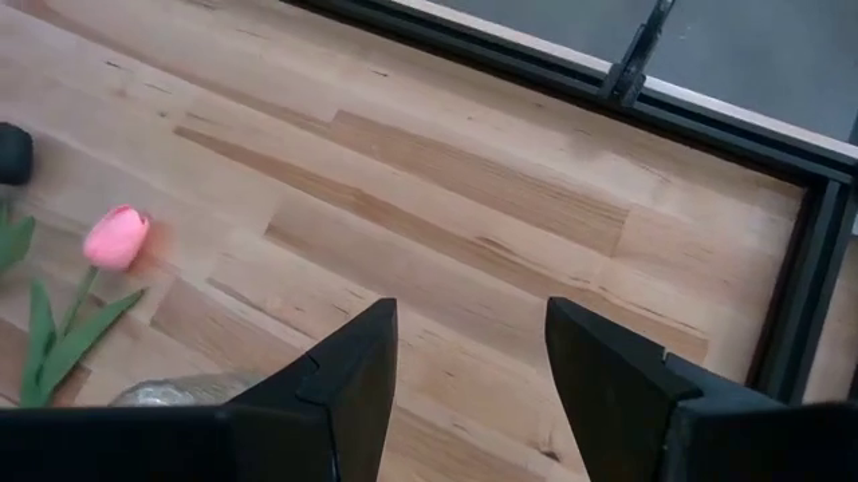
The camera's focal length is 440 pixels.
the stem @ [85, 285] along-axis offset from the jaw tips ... 0.192m
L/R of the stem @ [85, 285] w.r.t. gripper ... left
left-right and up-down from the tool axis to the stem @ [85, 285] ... left 0.273m, then down 0.087m
